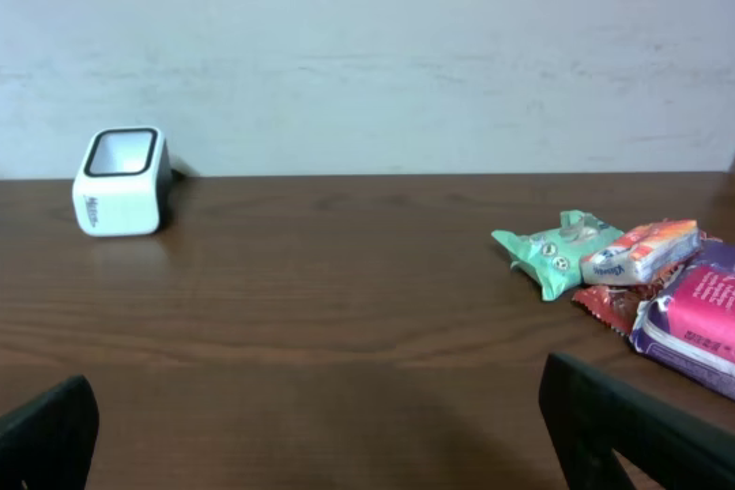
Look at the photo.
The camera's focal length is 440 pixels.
- How far should the hand move laterally to line up with the teal packet?
A) left 20.8 cm
B) right 20.8 cm
- B)
